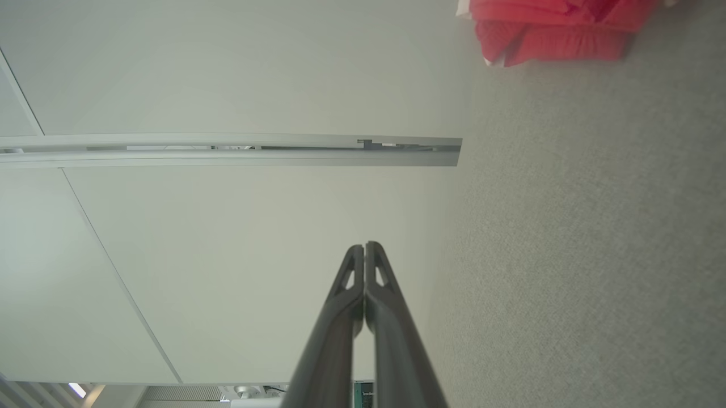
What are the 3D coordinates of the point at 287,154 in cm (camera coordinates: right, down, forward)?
(-18.4, -17.7, 68.1)

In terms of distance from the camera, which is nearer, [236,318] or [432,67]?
[432,67]

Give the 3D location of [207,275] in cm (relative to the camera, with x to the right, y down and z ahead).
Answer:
(-46.6, 14.6, 83.8)

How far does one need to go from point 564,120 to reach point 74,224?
110.4 cm

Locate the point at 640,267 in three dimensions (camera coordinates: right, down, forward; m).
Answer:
(0.133, 0.019, 0.129)

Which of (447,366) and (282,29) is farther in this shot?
(282,29)

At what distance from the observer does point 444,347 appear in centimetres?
40.3

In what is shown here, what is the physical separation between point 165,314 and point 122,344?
9.17 inches

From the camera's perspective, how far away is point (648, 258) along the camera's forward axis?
12.5 cm

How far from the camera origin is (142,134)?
0.654 metres

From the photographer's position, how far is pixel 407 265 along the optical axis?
823 mm

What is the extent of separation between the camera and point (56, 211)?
0.737 metres

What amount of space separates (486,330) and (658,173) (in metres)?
0.197

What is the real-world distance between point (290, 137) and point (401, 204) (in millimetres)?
323

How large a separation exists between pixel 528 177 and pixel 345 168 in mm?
523

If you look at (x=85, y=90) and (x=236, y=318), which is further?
(x=236, y=318)

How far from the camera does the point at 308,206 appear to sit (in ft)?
2.427

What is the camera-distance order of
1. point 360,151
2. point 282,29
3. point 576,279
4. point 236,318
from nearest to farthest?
point 576,279
point 282,29
point 360,151
point 236,318

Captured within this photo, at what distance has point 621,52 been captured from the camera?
0.453 feet

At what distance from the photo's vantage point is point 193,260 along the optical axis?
0.813m

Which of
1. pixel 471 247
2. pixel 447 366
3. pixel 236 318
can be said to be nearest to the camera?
pixel 471 247

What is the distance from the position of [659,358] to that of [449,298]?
276 mm

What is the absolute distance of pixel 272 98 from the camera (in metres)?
0.619
